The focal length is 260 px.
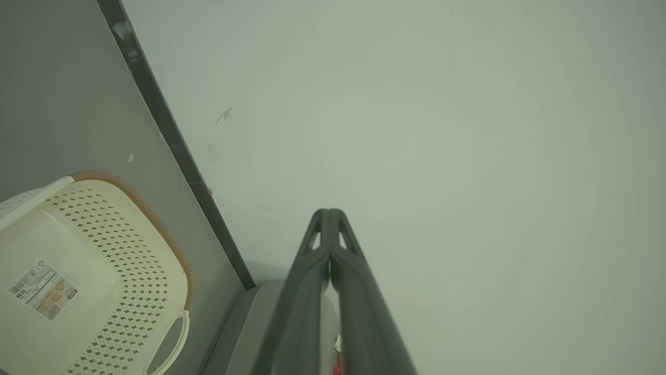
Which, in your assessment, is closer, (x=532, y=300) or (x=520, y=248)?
(x=520, y=248)

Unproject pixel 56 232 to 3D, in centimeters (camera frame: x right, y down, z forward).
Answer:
(-41.1, 7.6, 36.5)

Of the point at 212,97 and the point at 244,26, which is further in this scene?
the point at 212,97

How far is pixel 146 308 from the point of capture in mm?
434

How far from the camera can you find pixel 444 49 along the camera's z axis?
1.442ft

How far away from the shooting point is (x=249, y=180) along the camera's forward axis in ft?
2.125

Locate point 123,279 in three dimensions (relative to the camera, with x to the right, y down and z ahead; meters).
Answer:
(-0.372, 0.175, 0.447)

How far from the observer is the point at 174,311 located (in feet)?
1.405

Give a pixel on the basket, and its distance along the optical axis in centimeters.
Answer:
(93,245), 40.7 centimeters

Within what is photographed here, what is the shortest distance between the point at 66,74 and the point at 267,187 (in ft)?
1.374

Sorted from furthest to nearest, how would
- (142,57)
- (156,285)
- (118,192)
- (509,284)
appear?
(509,284) → (142,57) → (156,285) → (118,192)

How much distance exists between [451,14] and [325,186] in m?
0.416

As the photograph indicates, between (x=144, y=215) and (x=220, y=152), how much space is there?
0.264 metres

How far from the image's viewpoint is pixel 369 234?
69.5 cm

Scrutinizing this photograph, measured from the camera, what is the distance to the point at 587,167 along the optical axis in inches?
19.63

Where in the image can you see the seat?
(244, 323)

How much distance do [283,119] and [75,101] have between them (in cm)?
35.6

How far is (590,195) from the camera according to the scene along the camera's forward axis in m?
0.529

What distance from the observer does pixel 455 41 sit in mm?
430
